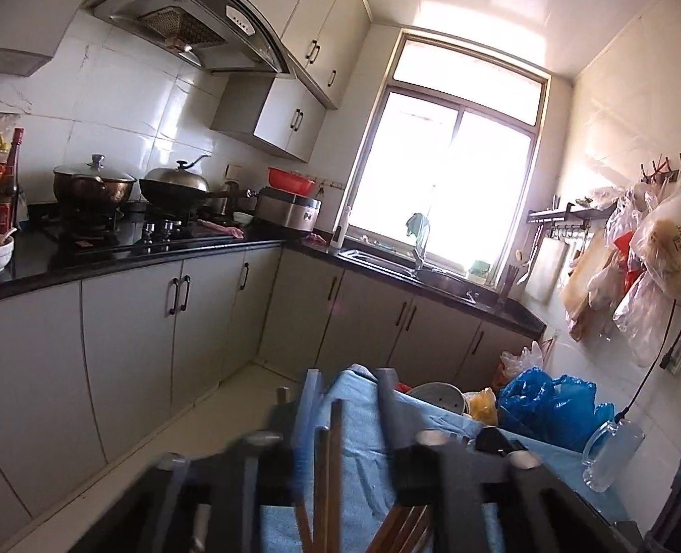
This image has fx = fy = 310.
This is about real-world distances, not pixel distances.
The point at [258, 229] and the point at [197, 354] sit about 0.74 m from each other.
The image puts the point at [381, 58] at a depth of 1.85 m.
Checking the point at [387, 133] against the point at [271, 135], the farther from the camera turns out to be the point at [387, 133].
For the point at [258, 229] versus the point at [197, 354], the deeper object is the point at [258, 229].
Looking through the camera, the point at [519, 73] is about 1.69 m away.
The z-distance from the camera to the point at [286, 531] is 0.24 m.
